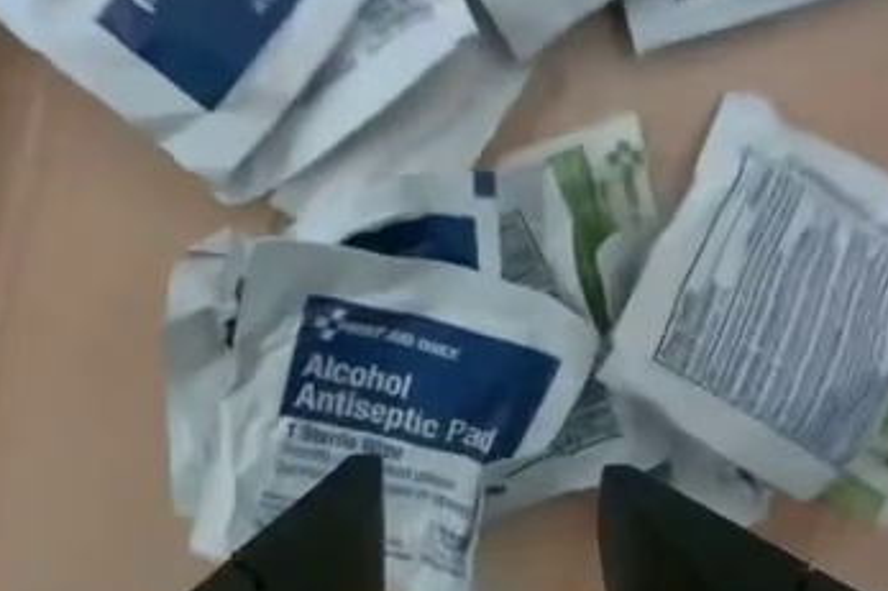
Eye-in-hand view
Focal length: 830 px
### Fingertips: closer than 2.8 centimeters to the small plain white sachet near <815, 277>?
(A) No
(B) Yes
(A)

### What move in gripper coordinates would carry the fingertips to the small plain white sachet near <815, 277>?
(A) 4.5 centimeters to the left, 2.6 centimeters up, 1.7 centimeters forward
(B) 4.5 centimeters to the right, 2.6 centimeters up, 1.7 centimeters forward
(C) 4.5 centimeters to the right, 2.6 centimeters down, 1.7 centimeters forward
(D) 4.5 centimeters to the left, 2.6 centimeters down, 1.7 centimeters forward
(B)

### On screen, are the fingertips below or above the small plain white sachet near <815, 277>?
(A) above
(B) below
(B)

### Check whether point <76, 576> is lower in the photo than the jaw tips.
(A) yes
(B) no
(A)

